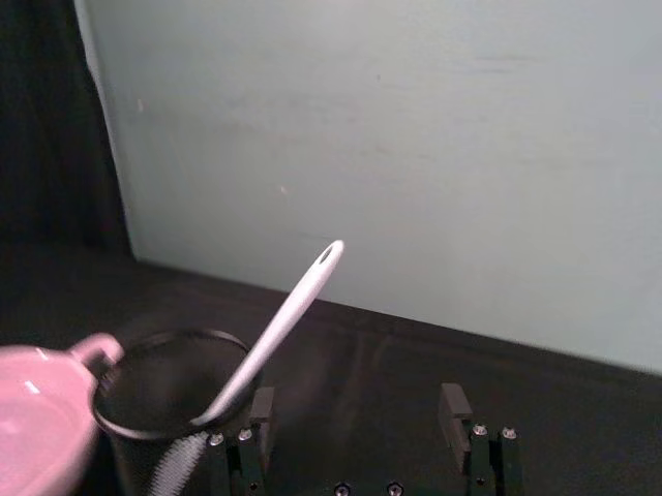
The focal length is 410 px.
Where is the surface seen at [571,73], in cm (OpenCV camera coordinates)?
(34.7, -25.3, 58.1)

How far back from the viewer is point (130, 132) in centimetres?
88.6

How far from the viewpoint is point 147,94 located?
833 millimetres

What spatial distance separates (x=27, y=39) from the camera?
0.755 meters

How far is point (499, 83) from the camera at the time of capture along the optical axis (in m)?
0.615

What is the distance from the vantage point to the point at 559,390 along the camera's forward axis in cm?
37.1

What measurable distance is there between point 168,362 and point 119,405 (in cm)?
4.0

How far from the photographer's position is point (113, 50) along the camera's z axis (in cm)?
82.3

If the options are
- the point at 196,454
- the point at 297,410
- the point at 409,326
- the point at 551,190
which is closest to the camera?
the point at 196,454

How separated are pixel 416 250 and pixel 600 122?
34.7 cm

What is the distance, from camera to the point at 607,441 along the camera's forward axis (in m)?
0.325

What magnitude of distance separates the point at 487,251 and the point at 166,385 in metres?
0.607

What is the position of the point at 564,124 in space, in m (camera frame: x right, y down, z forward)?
(0.352, -0.188, 0.608)

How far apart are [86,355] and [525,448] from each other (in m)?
0.341

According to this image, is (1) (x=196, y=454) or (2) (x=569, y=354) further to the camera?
(2) (x=569, y=354)

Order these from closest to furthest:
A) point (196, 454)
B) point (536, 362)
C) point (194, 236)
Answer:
1. point (196, 454)
2. point (536, 362)
3. point (194, 236)

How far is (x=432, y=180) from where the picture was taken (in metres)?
0.705

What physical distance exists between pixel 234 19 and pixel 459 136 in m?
0.444

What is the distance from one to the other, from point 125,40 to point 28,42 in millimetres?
167

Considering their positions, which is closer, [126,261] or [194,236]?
[126,261]

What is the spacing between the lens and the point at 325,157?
0.754 meters

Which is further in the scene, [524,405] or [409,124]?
[409,124]

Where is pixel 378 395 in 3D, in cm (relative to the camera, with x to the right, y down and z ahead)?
(4.3, 13.1, 36.3)
